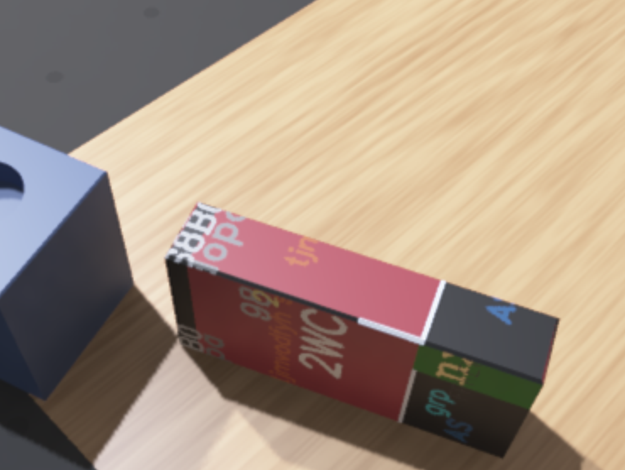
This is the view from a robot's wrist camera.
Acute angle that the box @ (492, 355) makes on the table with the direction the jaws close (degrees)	21
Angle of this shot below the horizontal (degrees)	53
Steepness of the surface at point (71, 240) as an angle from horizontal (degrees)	90
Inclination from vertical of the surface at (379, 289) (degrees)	90
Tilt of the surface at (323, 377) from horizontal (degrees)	90
